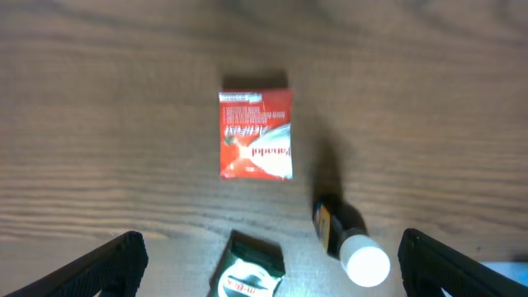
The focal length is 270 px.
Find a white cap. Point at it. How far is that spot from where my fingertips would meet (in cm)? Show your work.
Where the fingertips would meet: at (263, 243), depth ≈ 9.5 cm
White cap: at (365, 262), depth ≈ 18.3 cm
Forward = object depth − fingertip depth = 18.3 − 9.5 = 8.8 cm
Right of the fingertips ≈ 6.9 cm
Down from the fingertips ≈ 4.4 cm
Distance = √(forward² + right² + down²) = √(8.8² + 6.9² + 4.4²) = 12.0 cm
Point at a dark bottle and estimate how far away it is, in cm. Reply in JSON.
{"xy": [349, 244], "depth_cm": 19.5}
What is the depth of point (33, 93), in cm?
27.6
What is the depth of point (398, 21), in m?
0.280
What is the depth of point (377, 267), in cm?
18.4
